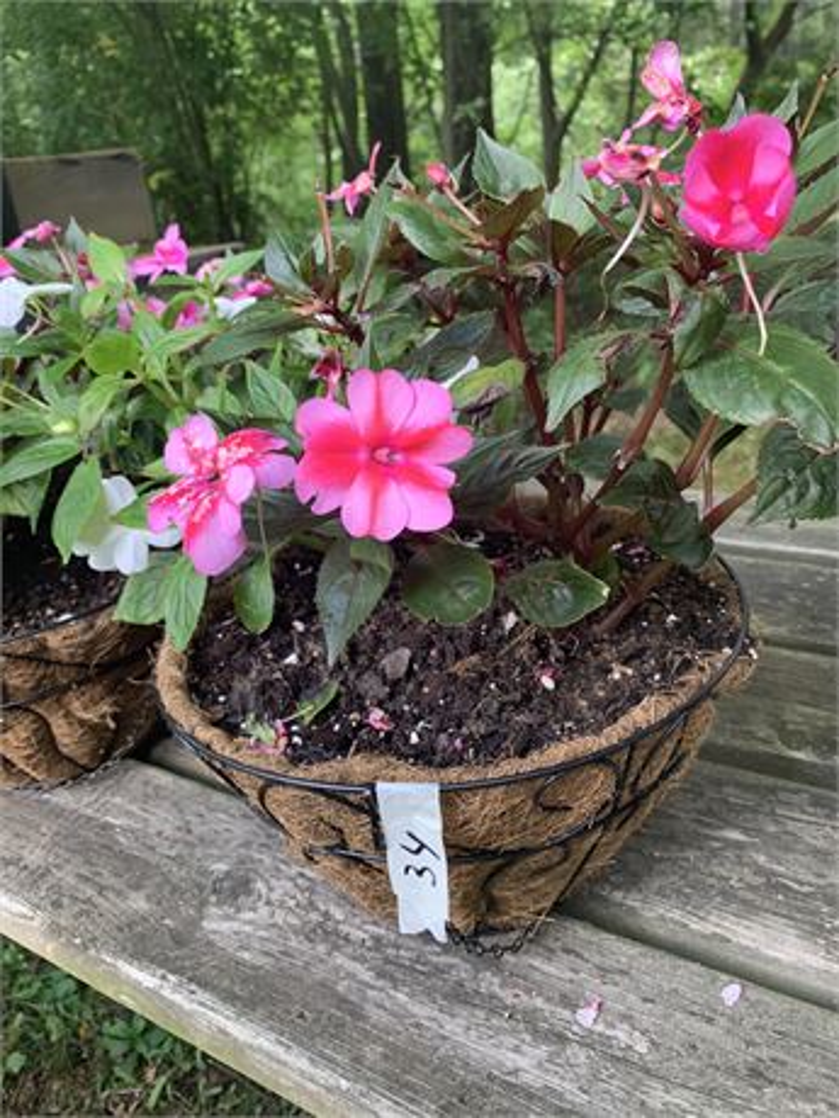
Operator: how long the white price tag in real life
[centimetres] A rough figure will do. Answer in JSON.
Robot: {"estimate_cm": 7}
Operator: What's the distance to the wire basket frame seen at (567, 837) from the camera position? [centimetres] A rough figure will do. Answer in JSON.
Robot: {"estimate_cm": 73}
